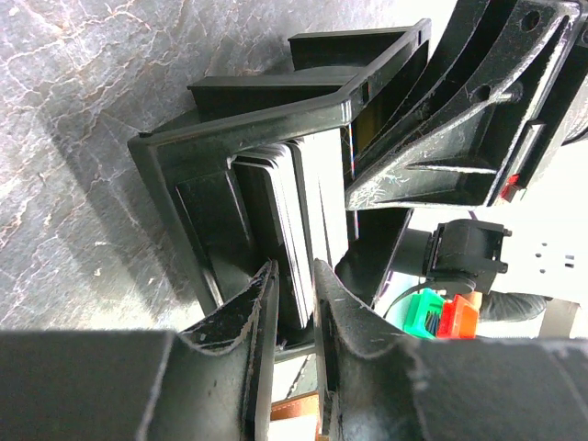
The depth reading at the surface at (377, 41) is 7 in.
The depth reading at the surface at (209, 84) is 6 in.
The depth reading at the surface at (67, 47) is 4 in.
